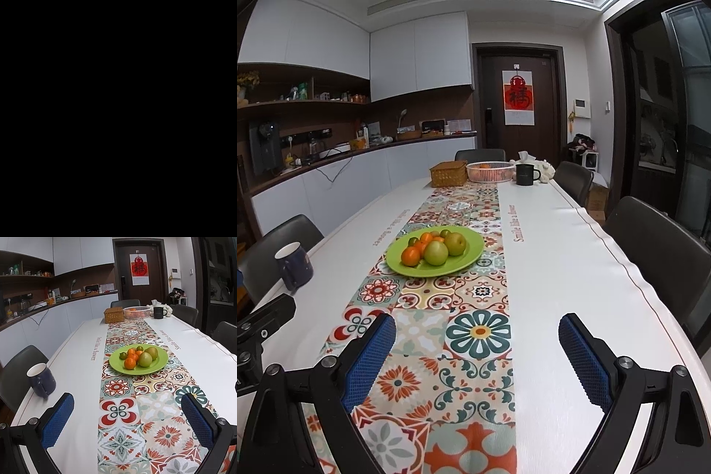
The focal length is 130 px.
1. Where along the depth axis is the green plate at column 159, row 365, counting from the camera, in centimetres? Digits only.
41.0
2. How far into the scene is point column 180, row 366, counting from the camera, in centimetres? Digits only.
41.8
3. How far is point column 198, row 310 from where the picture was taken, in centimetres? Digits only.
170.7
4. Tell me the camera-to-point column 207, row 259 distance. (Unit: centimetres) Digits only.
124.0
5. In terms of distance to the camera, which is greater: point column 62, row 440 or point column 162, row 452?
point column 62, row 440
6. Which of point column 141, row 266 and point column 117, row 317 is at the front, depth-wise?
point column 117, row 317
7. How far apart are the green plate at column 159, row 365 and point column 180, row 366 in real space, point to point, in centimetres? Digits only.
8.2
